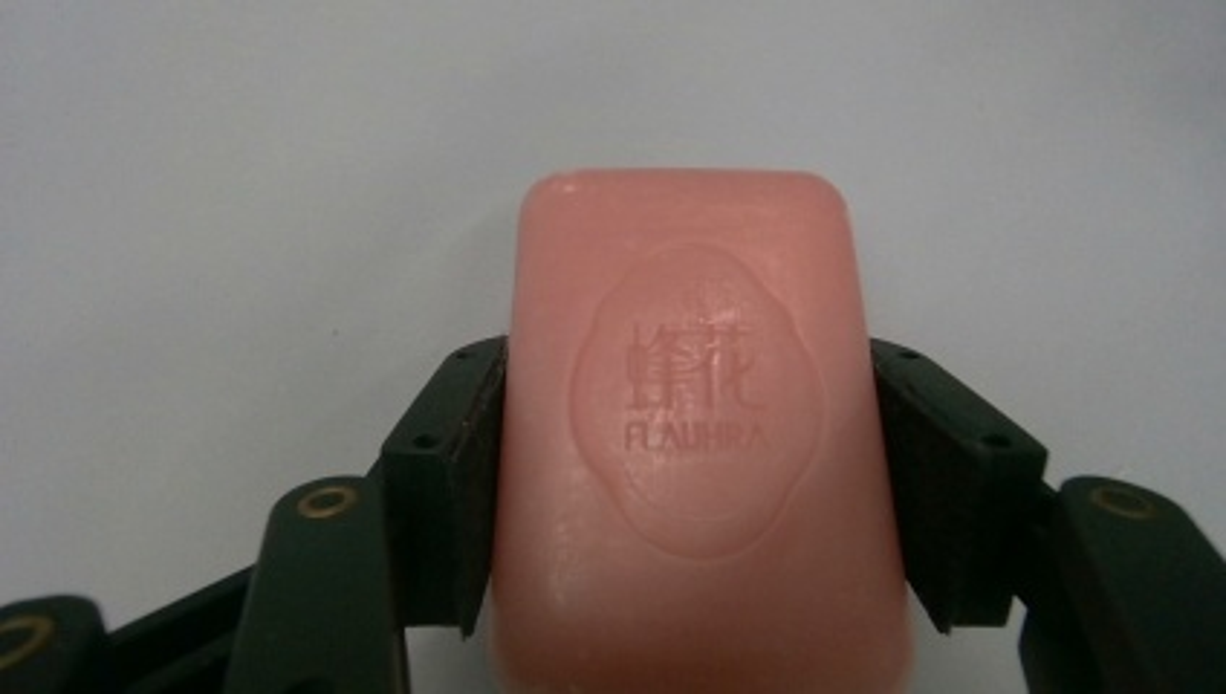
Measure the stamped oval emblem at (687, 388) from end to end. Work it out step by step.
Actual size ≈ 3.3 cm
Edge pixels: (617, 287), (774, 512)
Size in pixels = √((774 − 617)² + (512 − 287)²) = 274 px
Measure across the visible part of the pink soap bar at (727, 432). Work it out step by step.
Actual size ≈ 4.7 cm
Edge pixels: (504, 432), (877, 432)
Size in pixels = 877 − 504 = 373 px
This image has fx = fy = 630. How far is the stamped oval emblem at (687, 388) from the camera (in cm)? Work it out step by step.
Distance from the camera = focal length × actual size / size in pixels = 630 × 3.3 / 274 = 7.6 cm
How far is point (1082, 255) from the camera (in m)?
0.12
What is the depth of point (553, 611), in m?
0.07
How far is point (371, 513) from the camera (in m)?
0.06
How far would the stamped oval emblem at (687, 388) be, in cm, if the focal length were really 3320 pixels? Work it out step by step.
Distance from the camera = focal length × actual size / size in pixels = 3320 × 3.3 / 274 = 40.0 cm
